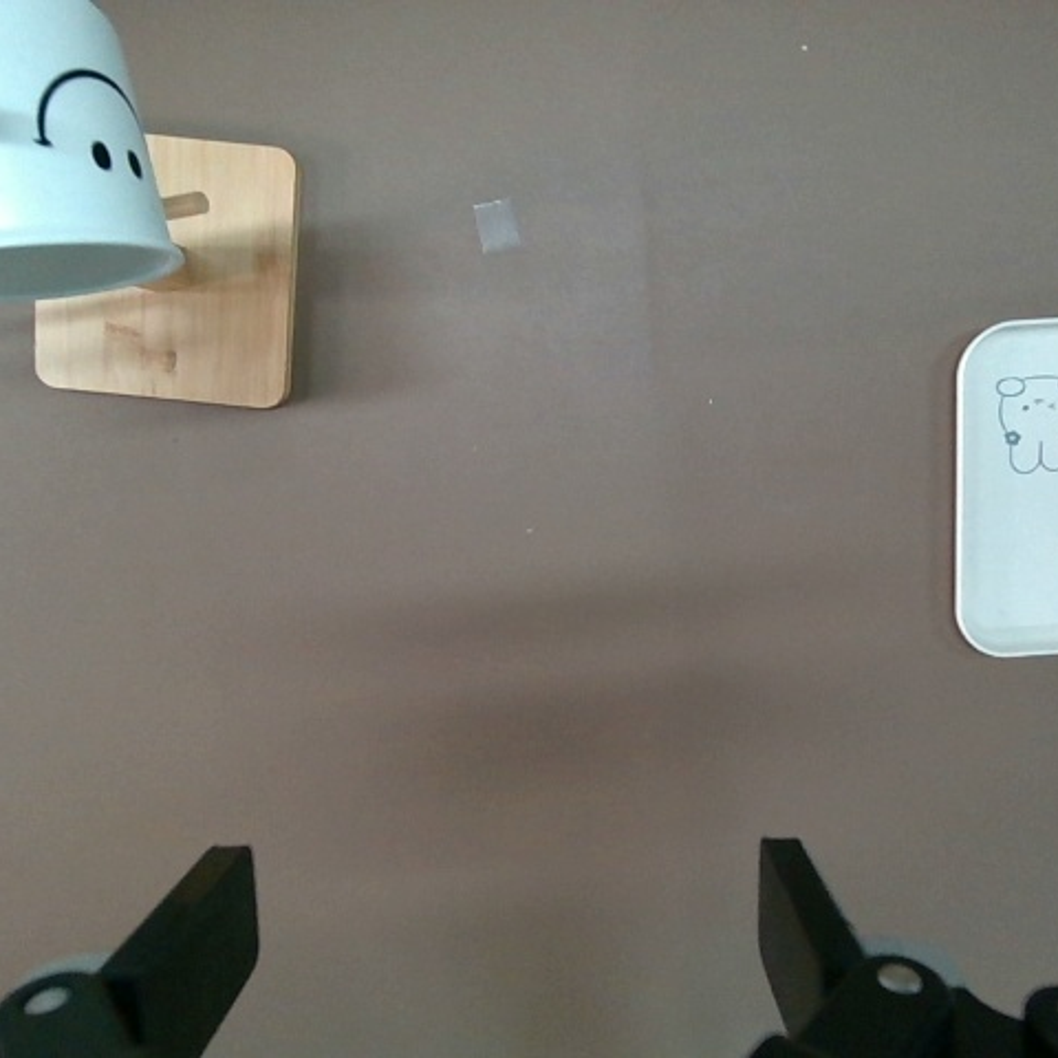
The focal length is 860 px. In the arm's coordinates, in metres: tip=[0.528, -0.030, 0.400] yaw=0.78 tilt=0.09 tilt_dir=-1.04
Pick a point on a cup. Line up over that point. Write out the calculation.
Cup: at (3, 170)
Where the gripper would land: (565, 526)
Offset right in the image ≈ -0.162 m
Offset up in the image ≈ 0.158 m
Image right, in the arm's axes = (cos(yaw), sin(yaw)) = (cos(0.78), sin(0.78)) = (0.711, 0.703)
Image up, in the arm's axes = (-sin(yaw), cos(yaw)) = (-0.703, 0.711)
Move = offset right · image right + offset up · image up = -0.162 · (0.711, 0.703) + 0.158 · (-0.703, 0.711) = (-0.226, -0.002) m
New position = tip + move = (0.528, -0.030) + (-0.226, -0.002) = (0.302, -0.032) m
Length of the move = √((-0.226)² + (-0.002)²) = 0.226 m
Lined up before the move (within 0.02 m)? 0.226 ≥ 0.02, so no
